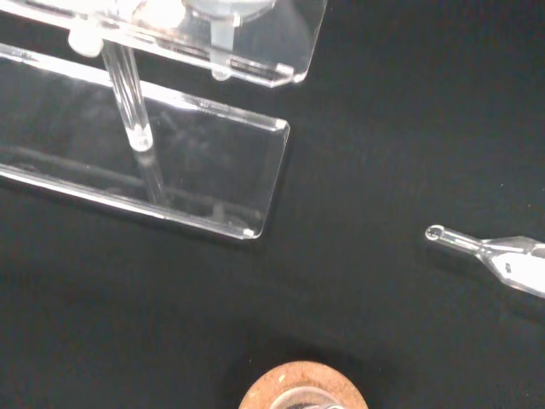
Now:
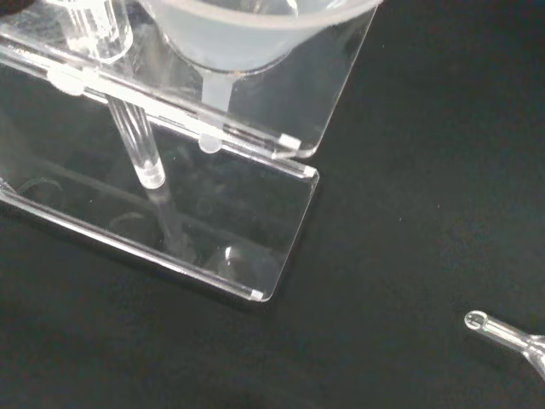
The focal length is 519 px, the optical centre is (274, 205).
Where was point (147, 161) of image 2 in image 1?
[137, 124]
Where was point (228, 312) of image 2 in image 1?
[224, 251]
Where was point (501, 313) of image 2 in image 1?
[454, 226]
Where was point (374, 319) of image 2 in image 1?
[350, 243]
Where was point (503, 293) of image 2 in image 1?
[454, 211]
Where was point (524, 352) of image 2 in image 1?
[476, 254]
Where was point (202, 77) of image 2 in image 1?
[210, 23]
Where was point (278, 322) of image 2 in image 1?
[268, 255]
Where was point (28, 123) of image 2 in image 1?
[16, 102]
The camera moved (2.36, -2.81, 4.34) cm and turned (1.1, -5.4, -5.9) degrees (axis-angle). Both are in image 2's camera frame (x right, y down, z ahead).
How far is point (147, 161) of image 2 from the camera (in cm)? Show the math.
In image 1: (137, 124)
Lens distortion: small
With the camera's turn undone = (137, 124) rotated by (-1.1, 5.4, 5.9) degrees = (197, 125)
Disparity in x = 197 - 147 = 50 px
Pixels from centre = 197 - 274 = -77 px
Depth = (focal length × move right - pixels from centre × move ahead) / disparity = (519 × 2.36 - (-77) × 4.34) / 50 = (1224.84 - (-334.18)) / 50 = 1559.02 / 50 = 31.2 cm
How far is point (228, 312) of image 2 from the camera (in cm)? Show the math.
In image 1: (224, 251)
Lens distortion: small
With the camera's turn undone = (224, 251) rotated by (-1.1, 5.4, 5.9) degrees = (268, 258)
Disparity in y = 258 - 312 = -54 px
Pixels from centre = 258 - 205 = 53 px
Depth = (focal length × move down - pixels from centre × move ahead) / disparity = (519 × (-2.81) - 53 × 4.34) / (-54) = (-1458.39 - 230.02) / (-54) = -1688.41 / (-54) = 31.3 cm
